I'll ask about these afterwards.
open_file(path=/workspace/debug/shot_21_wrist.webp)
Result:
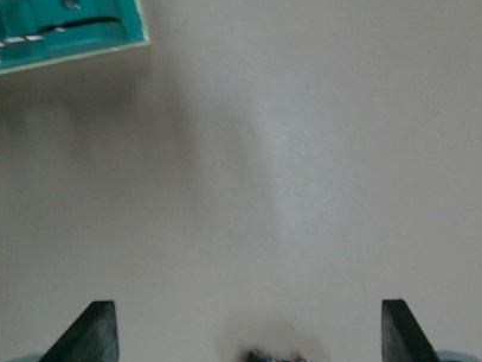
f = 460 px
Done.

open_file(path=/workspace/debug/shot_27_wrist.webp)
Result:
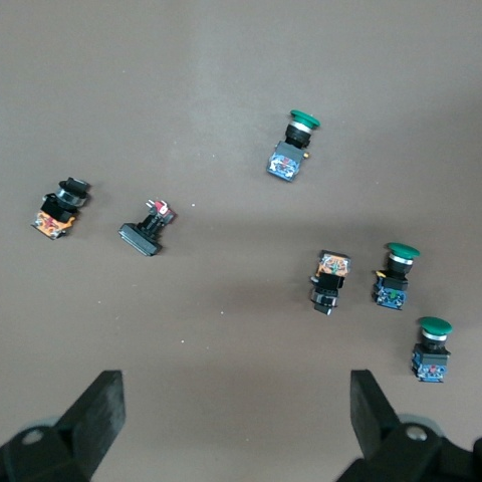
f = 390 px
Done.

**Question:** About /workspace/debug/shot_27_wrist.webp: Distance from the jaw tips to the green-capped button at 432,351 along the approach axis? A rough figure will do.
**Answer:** 314 mm from the fingertips.

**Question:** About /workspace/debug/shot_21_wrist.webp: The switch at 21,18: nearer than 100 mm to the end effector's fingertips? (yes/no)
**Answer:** no

